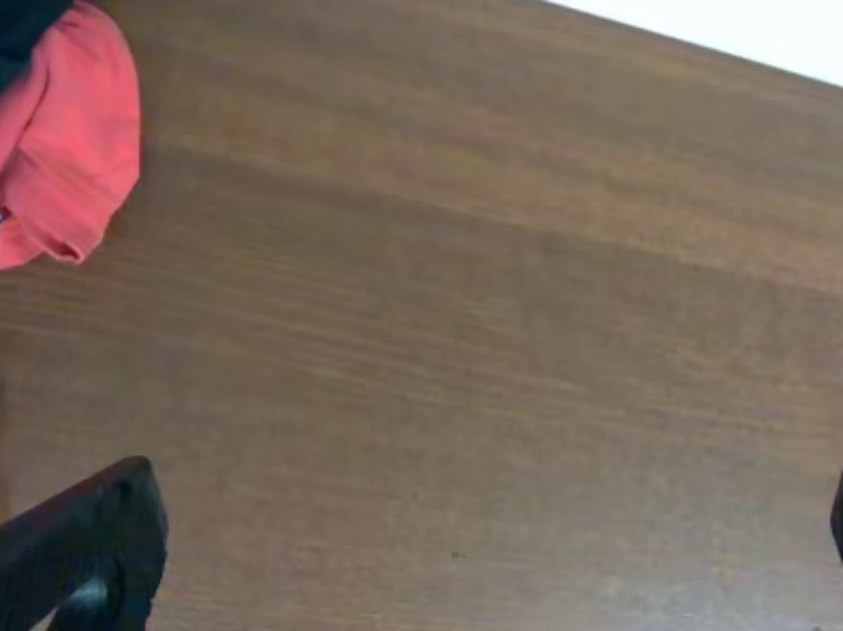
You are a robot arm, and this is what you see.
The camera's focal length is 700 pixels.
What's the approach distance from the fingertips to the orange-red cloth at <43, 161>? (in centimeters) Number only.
22.7
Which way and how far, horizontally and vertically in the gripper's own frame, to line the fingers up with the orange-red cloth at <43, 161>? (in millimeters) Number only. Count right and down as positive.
-210, 31
